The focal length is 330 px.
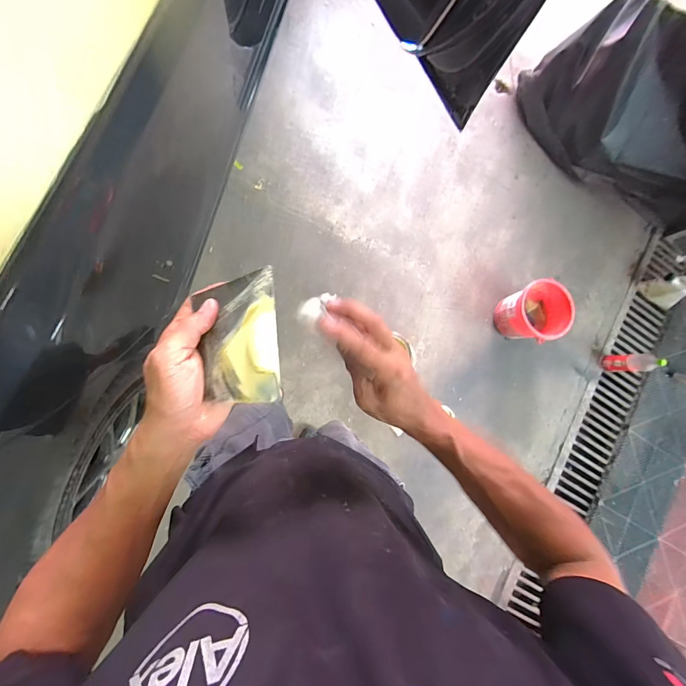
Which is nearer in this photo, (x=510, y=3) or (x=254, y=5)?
(x=510, y=3)

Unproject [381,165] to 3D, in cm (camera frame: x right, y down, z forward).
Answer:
(17.3, -80.3, 151.2)

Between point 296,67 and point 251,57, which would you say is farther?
point 296,67

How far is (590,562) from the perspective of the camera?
323 millimetres

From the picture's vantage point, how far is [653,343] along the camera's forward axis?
170.7 cm

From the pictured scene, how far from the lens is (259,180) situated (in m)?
1.388

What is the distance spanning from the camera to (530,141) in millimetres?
1669

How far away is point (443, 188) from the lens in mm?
1535

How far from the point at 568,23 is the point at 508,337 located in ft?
4.580

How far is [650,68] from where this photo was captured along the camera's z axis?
1.257m

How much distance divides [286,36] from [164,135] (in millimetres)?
1022

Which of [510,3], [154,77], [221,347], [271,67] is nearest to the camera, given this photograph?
[221,347]

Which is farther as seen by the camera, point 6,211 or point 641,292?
point 641,292

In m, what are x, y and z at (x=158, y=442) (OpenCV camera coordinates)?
(-0.160, 0.086, 0.290)

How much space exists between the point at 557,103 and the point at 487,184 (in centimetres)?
44.3

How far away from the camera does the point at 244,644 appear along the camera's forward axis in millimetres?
204

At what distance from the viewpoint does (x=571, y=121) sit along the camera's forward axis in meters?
1.496

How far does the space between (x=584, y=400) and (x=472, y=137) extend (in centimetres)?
138.7

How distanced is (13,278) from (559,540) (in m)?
0.741

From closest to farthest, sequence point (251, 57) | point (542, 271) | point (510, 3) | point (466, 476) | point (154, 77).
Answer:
point (466, 476) → point (154, 77) → point (510, 3) → point (251, 57) → point (542, 271)

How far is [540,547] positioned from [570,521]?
0.133ft

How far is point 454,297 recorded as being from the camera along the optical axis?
1.516 metres

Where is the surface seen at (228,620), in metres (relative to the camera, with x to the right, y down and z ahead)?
(-0.077, 0.185, 0.223)
